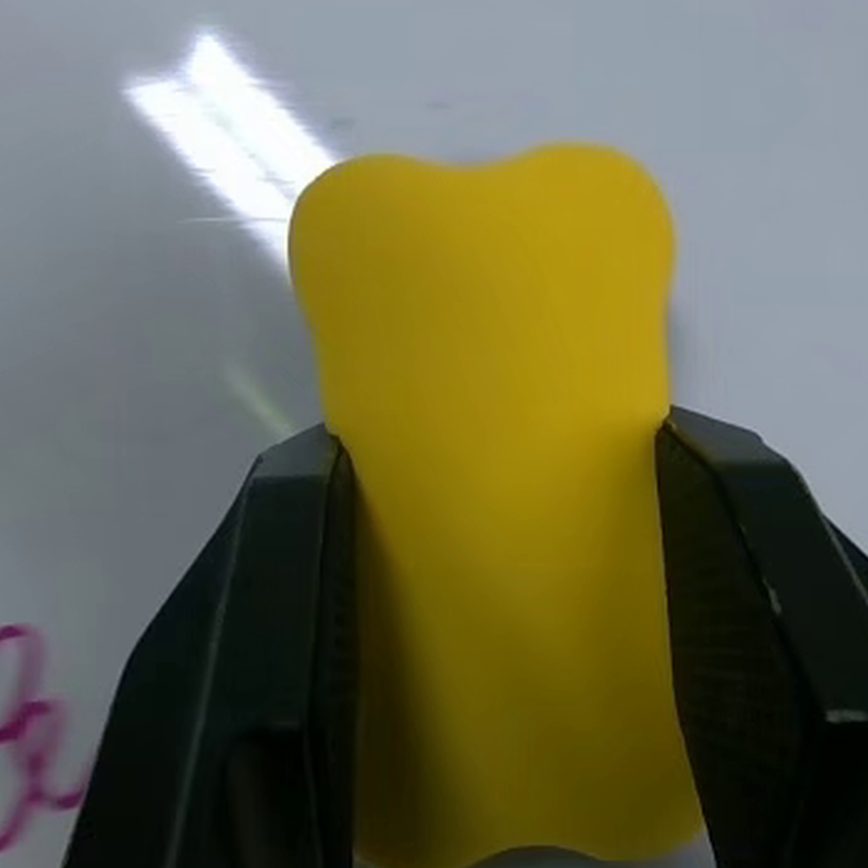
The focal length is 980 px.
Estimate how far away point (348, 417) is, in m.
0.093
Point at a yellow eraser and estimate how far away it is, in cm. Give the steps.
Location: (482, 303)
Endpoints: (476, 167), (520, 843)
Apparent size = √((520 − 476)² + (843 − 167)²) = 677 px
Physical size ≈ 6.3 cm
Depth = focal length × physical size ÷ apparent size = 980 × 6.3 ÷ 677 = 9.1 cm
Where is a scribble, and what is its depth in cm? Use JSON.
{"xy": [31, 725], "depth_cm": 10.5}
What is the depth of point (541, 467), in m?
0.092
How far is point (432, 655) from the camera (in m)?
0.090
